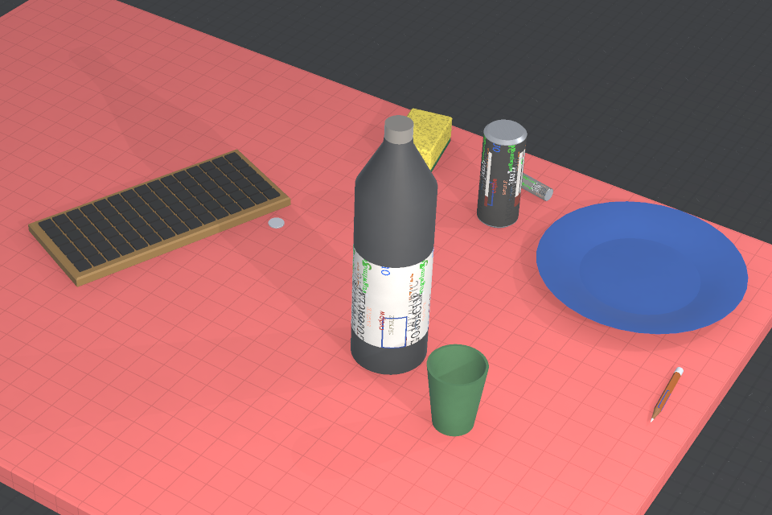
[request] how far past the bottle at (392, 254) is the can at (501, 173), depth-wise
[reply] 0.27 metres
[request] how far past the pencil at (667, 392) is point (724, 177), depth-wise
[reply] 1.70 metres
[request] how far past point (584, 376) is point (192, 67), depth-wise
[reply] 0.48 metres
[request] how far past point (607, 242) is point (508, 92), depth-wise
[reply] 1.72 metres
